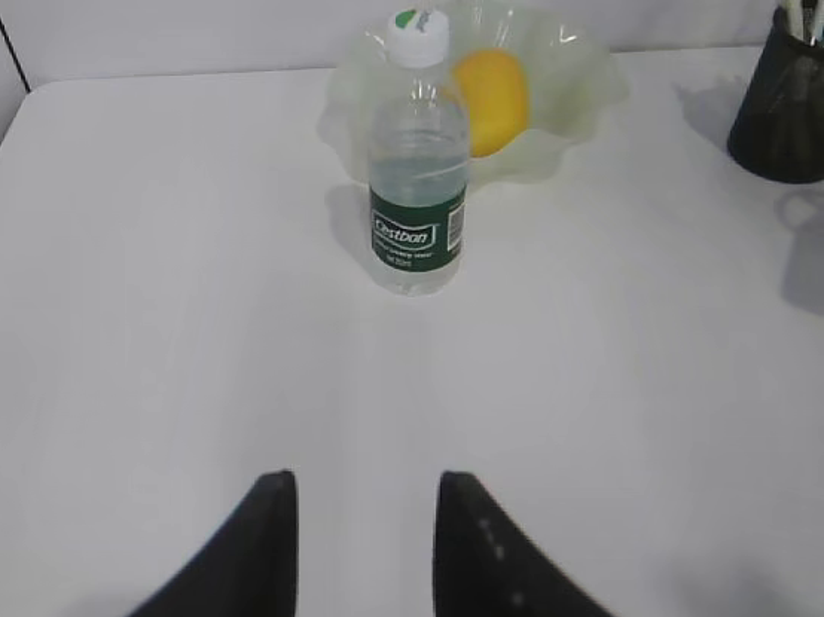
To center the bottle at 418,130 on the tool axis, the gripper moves 1.3 in to the right and 1.3 in up.
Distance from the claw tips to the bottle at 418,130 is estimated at 12.1 in.
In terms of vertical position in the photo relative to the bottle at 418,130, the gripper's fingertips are further down.
